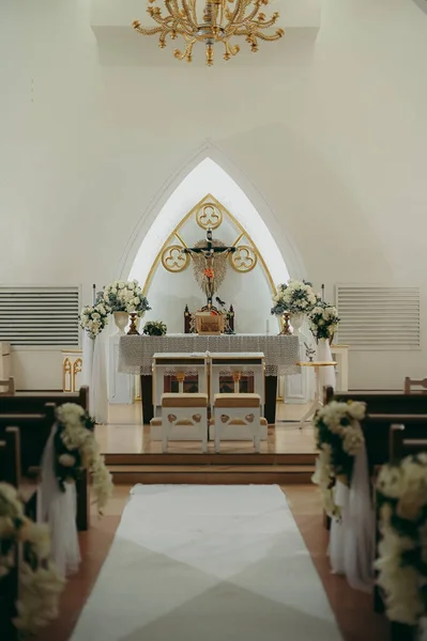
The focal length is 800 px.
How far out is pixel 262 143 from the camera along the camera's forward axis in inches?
463

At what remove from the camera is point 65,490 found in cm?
457

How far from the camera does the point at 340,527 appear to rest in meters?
4.64

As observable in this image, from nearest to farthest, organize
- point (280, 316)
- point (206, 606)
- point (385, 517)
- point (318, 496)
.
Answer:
point (385, 517) < point (206, 606) < point (318, 496) < point (280, 316)

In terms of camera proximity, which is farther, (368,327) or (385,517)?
(368,327)

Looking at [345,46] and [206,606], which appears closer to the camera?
[206,606]

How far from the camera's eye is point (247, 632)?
373 cm

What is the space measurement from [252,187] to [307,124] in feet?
4.02

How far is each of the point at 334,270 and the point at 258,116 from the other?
251cm

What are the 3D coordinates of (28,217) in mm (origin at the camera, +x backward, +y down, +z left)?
(-11766, -1511, 2709)

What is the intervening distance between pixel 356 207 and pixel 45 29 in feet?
17.2

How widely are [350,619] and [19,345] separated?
890cm

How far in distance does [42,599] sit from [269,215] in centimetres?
919

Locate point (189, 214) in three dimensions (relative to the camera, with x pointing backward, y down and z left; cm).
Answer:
(-1234, -163, 36)

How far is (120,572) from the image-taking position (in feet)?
15.2

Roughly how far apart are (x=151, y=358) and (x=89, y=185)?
3.77 metres

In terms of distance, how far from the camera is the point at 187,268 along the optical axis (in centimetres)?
1236

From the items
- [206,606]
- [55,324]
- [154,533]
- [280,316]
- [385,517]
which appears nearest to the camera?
[385,517]

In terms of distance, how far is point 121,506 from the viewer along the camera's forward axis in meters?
6.16

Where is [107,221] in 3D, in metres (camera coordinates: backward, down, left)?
(-11.78, -1.45, 1.55)

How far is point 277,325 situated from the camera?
12.2 metres

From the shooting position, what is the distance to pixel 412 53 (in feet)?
38.5

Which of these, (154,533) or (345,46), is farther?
(345,46)
